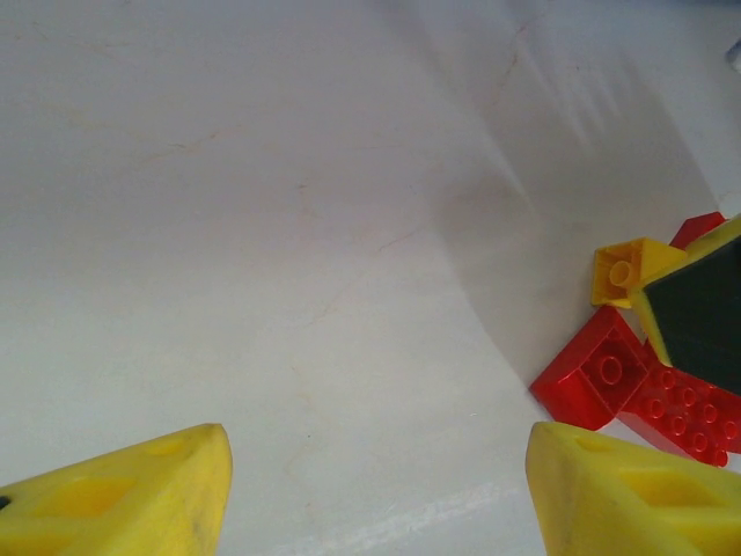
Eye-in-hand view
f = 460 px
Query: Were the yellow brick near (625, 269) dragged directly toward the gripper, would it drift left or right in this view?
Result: left
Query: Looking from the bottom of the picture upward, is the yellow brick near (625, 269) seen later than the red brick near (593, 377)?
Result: yes
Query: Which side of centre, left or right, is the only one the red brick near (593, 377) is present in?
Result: right
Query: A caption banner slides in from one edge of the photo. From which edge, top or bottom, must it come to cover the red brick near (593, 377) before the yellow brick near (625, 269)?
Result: bottom
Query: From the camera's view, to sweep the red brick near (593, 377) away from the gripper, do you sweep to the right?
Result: yes
